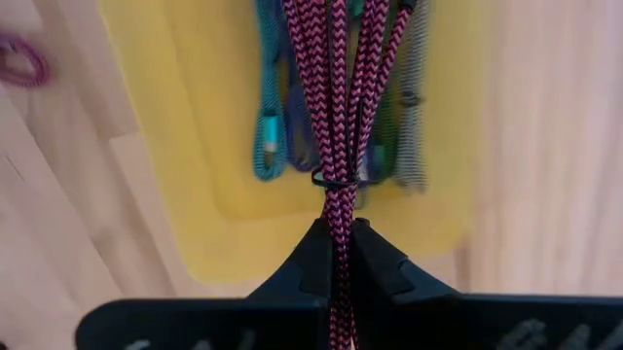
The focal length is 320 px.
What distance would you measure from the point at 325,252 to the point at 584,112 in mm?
276

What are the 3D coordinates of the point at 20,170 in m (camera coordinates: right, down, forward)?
(-0.219, -0.005, 0.238)

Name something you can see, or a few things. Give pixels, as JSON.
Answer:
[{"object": "black tie", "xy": [335, 184]}]

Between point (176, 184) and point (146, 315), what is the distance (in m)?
0.228

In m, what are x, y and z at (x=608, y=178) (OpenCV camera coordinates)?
(0.256, 0.001, 0.266)

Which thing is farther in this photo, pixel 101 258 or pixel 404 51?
pixel 101 258

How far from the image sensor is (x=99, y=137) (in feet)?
0.759

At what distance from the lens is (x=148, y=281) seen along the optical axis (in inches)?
11.10

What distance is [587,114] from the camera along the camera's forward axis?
244 millimetres

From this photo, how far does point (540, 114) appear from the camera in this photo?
0.794 ft

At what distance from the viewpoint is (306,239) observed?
0.285ft

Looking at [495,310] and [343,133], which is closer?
[495,310]

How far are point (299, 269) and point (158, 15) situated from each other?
206 mm

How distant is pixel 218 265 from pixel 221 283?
0.063 feet

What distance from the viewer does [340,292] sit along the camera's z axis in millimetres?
92

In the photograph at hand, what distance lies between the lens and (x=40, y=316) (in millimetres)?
292

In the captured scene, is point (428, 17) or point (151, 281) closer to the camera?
point (428, 17)

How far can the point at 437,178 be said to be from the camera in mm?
258
